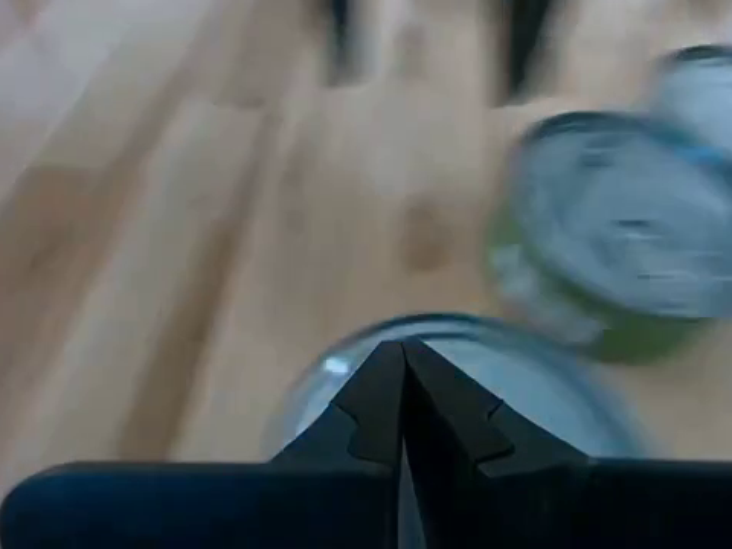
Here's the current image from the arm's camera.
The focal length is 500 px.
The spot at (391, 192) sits 195 millimeters from the camera.
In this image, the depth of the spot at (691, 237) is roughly 155 millimeters.
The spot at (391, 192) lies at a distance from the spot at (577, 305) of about 83 millimeters.
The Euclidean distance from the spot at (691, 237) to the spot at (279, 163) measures 147 millimeters.
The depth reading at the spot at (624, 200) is 163 millimeters.
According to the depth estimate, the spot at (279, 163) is 197 millimeters from the camera.
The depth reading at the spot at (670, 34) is 288 millimeters.
